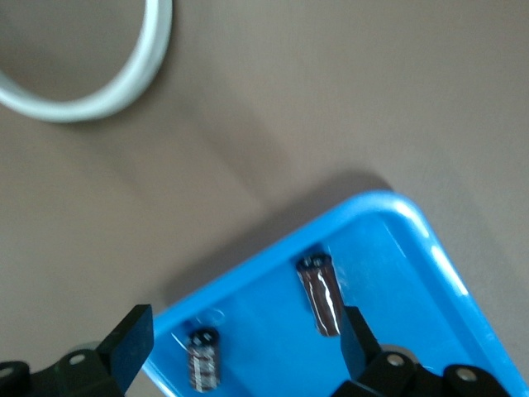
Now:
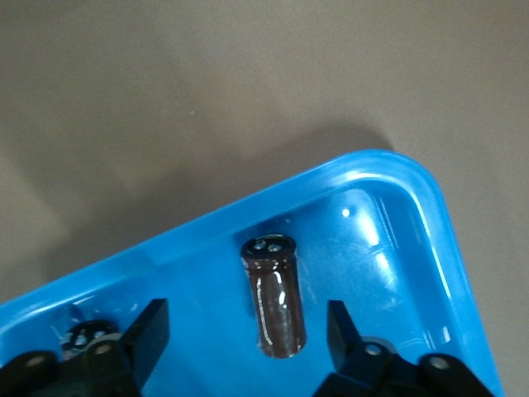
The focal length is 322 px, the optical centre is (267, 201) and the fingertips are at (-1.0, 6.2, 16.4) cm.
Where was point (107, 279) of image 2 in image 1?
[205, 300]
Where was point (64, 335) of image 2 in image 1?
[185, 339]
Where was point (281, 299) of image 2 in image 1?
[327, 296]
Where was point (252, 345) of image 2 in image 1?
[312, 331]
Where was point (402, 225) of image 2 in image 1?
[406, 238]
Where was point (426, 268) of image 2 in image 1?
[430, 271]
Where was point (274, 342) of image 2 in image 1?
[327, 325]
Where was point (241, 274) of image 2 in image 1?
[298, 282]
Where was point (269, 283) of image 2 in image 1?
[317, 286]
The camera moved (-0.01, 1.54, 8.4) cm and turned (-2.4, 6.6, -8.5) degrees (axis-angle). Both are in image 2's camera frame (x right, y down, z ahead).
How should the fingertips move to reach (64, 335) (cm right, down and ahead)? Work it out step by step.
In image 1: (185, 339)
Lens distortion: small
With the camera's turn undone = (185, 339) rotated by (2.4, -6.6, 8.5) degrees = (127, 312)
Parallax in x = 127 - 64 = 63 px
Pixels from centre = 127 - 267 = -140 px
Depth = (focal length * move right - pixels from centre * move ahead) / parallax = (322 * (-0.01) - (-140) * 8.4) / 63 = (-3.22 - (-1176)) / 63 = 1172.78 / 63 = 18.6 cm
Right of the camera: about -11.8 cm
Down from the camera: about 7.9 cm
Offset = (right, down, depth) - fingertips = (-11.8, 7.9, 18.6) - (-1.0, 6.2, 16.4) = (-10.8, 1.7, 2.2) cm
Is that point where the fingertips would close? no
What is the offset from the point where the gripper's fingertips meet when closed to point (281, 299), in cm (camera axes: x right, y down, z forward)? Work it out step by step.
In image 1: (327, 296)
Lens distortion: small, but there's too little parallax to triangulate reliably
Depth: about 16.4 cm
Right of the camera = (x - centre x) * depth / focal length = (281 - 267) * 16.4 / 322 = 0.7 cm
Down from the camera = (y - centre y) * depth / focal length = (299 - 201) * 16.4 / 322 = 5.0 cm
Offset = (right, down, depth) - fingertips = (0.7, 5.0, 16.4) - (-1.0, 6.2, 16.4) = (1.7, -1.2, 0.0) cm
Is that point where the fingertips would close? maybe
